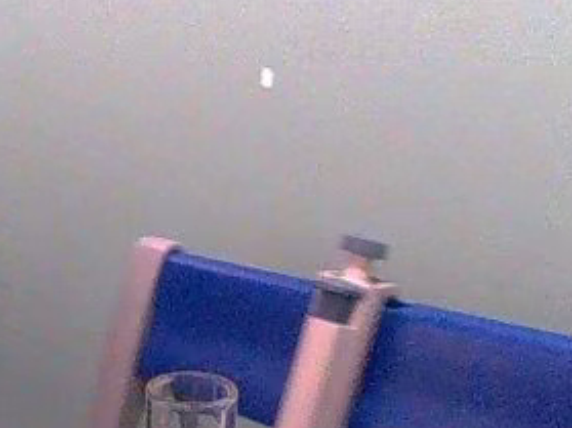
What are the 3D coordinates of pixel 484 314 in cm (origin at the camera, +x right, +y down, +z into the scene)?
(10.1, 5.3, 43.7)

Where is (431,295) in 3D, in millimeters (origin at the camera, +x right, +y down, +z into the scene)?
(77, 45, 454)

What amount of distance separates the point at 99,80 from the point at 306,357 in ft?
1.078

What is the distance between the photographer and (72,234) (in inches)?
24.01

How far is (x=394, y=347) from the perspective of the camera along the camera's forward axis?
33.8cm

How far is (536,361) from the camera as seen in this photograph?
0.309m

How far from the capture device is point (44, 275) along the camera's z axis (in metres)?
0.633

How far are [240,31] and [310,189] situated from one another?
107 mm

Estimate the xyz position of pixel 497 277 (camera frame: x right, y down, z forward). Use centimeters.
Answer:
(10.6, 3.3, 43.3)

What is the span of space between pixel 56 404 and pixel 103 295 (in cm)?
11.4

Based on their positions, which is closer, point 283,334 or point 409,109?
point 283,334

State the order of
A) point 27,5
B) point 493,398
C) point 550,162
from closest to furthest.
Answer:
1. point 493,398
2. point 550,162
3. point 27,5

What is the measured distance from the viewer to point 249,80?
19.91 inches

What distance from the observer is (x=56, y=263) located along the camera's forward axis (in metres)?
0.622

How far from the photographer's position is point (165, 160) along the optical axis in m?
0.551

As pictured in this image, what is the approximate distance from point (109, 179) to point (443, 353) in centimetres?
32.7

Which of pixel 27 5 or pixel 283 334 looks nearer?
pixel 283 334

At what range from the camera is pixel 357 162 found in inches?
18.54

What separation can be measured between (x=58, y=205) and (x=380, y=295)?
35.5 cm

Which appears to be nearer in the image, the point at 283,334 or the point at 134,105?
the point at 283,334

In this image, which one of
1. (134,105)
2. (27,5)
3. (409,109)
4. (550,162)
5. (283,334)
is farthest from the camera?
(27,5)

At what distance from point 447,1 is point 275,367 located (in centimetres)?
20.7

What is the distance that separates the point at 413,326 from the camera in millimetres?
337
